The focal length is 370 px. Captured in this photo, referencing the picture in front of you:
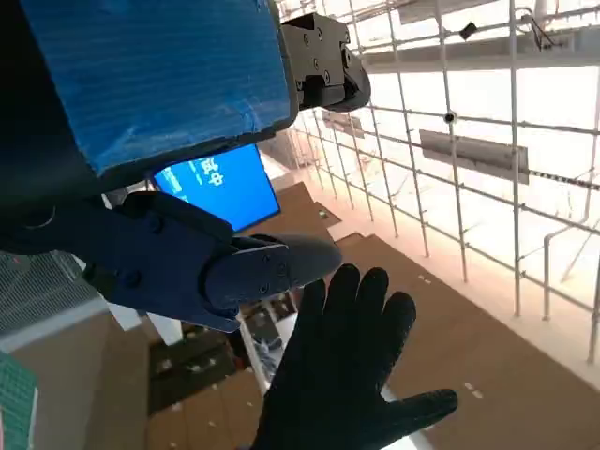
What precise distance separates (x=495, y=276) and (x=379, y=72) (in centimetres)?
222.3

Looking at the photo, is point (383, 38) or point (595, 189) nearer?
point (595, 189)

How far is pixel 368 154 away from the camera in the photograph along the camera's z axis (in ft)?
14.39

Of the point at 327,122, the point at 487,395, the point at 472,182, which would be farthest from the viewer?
the point at 327,122

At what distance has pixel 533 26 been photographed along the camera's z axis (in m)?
2.18

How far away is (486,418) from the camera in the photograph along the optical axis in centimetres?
215.2

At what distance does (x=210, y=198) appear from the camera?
4.086 feet

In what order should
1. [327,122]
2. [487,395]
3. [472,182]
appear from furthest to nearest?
[327,122] → [472,182] → [487,395]

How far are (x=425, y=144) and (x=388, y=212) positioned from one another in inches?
43.49

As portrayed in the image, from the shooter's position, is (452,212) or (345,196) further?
(345,196)

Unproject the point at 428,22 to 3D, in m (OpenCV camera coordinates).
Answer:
(1.029, -1.618, 2.882)

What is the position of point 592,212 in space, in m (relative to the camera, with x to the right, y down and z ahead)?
(1.908, -0.098, 2.368)

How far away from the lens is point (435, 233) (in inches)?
150.17

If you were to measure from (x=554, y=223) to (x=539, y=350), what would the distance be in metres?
0.90

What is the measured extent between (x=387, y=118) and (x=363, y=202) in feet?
3.91

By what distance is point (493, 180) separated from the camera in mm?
2955

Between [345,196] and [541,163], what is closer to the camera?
[541,163]

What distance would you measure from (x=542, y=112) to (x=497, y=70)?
0.43 meters

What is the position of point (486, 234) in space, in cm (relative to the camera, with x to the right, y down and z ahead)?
(165.3, 6.6, 322.9)

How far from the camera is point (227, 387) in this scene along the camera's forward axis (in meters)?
2.73

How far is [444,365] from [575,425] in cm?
73.6

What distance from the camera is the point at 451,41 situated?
2763 millimetres

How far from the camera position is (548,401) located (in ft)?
7.16
